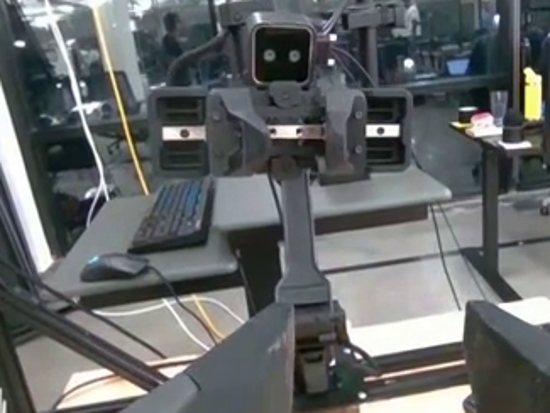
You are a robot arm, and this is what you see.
**Question:** Which lies at the greater depth: the spot at pixel 533,144 or the spot at pixel 549,256?
**Answer:** The spot at pixel 549,256 is the farther one.

**Question:** What's the camera-distance offset of the spot at pixel 315,291 beyond the spot at pixel 515,347?
**Answer:** The spot at pixel 315,291 sits 0.57 meters further back.

**Question:** Need the closer of the spot at pixel 132,371 and the spot at pixel 126,134 to the camera.
**Answer:** The nearer one is the spot at pixel 132,371.

